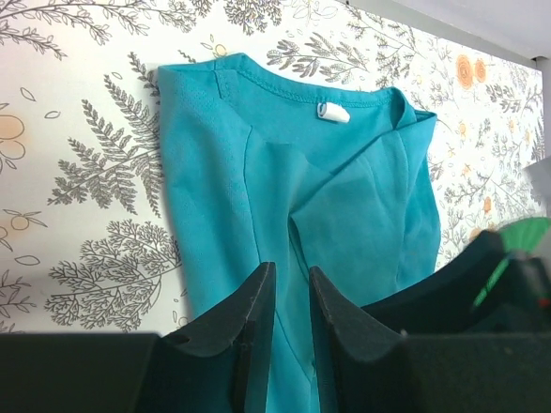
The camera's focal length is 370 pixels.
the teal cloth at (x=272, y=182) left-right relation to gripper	left
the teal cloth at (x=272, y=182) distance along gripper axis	0.096 meters
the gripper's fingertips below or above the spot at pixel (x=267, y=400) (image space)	above
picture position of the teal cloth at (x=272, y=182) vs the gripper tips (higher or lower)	higher
